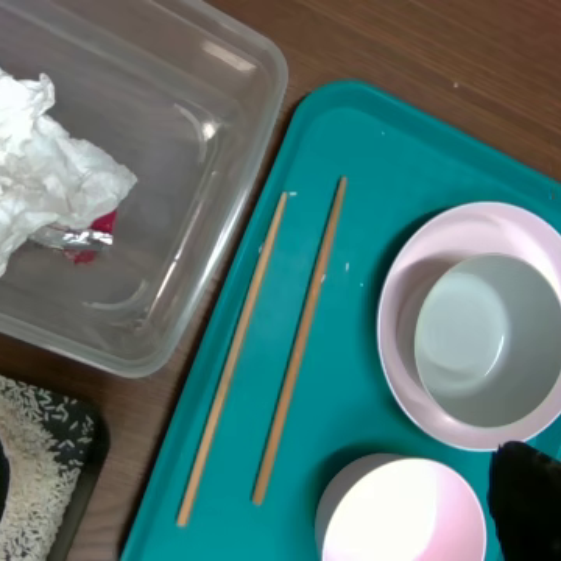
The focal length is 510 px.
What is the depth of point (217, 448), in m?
0.348
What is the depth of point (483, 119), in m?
0.402
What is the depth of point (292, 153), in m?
0.362
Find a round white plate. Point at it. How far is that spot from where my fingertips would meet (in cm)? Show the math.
Where the fingertips would meet: at (246, 460), depth ≈ 9.5 cm
Round white plate: at (479, 228), depth ≈ 38.9 cm
Forward = object depth − fingertip depth = 38.9 − 9.5 = 29.4 cm
Right of the fingertips ≈ 17.6 cm
Down from the fingertips ≈ -7.5 cm
Straight-line distance = √(forward² + right² + down²) = √(29.4² + 17.6² + (-7.5)²) = 35.1 cm
